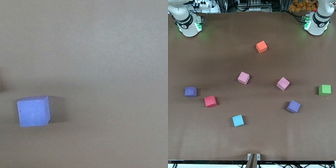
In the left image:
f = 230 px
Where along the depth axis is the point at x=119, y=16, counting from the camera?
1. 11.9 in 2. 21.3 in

2. 21.3 in

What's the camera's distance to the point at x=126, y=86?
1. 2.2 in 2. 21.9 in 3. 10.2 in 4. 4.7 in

2. 21.9 in

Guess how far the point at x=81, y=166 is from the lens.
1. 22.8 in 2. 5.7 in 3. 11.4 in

1. 22.8 in

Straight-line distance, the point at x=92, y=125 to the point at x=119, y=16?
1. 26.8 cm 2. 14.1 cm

1. 26.8 cm

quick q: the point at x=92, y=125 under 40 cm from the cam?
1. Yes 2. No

2. No

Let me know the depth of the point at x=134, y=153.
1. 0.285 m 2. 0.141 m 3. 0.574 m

3. 0.574 m

